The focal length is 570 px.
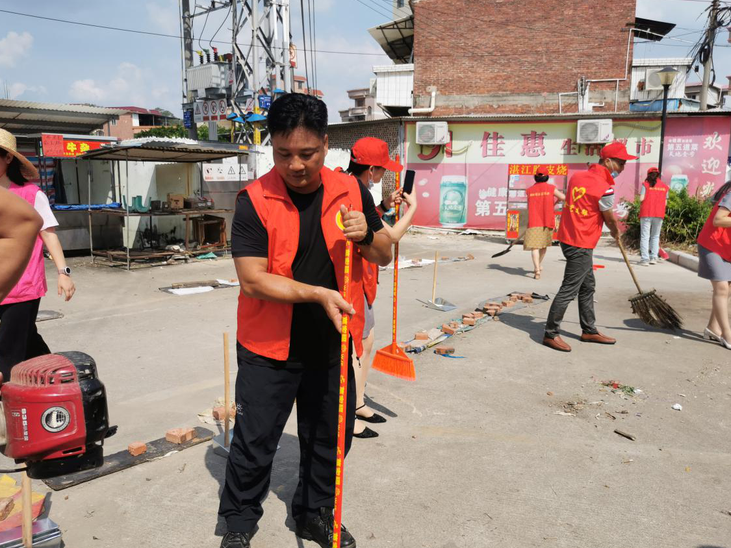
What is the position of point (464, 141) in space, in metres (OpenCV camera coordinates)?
(3.47, -4.66, 19.87)

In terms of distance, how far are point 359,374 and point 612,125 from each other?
18303mm

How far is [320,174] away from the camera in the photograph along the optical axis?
8.35ft

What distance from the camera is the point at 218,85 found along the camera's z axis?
56.3 feet

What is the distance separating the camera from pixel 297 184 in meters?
2.40

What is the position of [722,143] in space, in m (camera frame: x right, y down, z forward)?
(11.77, -4.29, 18.51)

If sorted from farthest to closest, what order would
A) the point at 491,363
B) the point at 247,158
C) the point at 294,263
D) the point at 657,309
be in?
the point at 247,158, the point at 657,309, the point at 491,363, the point at 294,263

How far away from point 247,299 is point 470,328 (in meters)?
4.80

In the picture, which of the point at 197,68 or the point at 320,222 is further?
the point at 197,68

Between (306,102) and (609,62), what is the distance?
23451 mm

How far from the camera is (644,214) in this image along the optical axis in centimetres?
1250

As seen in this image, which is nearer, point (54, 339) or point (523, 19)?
point (54, 339)

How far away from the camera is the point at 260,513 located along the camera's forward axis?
2.68m

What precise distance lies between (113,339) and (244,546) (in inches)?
179

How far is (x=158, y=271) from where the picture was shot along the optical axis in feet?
37.3

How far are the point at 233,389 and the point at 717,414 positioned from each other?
13.1 feet

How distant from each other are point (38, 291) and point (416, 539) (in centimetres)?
273

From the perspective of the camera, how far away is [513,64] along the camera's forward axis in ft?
75.8

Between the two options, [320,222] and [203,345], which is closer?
[320,222]

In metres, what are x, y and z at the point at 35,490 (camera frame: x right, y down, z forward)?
(-1.86, 1.22, 3.19)

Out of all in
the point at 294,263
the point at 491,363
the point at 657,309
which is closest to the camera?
the point at 294,263

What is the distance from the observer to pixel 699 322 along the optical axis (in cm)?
730

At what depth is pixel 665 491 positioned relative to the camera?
327 cm
